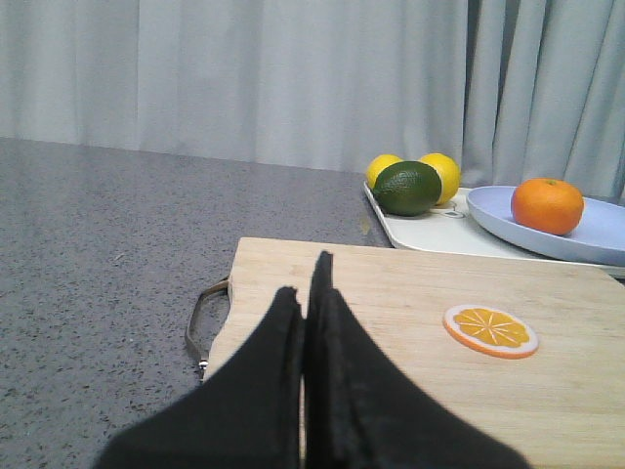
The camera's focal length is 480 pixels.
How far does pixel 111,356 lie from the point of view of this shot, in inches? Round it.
11 in

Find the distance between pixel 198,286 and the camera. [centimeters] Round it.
36 cm

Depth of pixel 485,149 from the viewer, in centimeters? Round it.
79 cm

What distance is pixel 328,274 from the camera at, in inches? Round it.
5 in

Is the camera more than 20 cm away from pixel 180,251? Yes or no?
Yes

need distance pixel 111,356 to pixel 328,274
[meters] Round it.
0.19 m

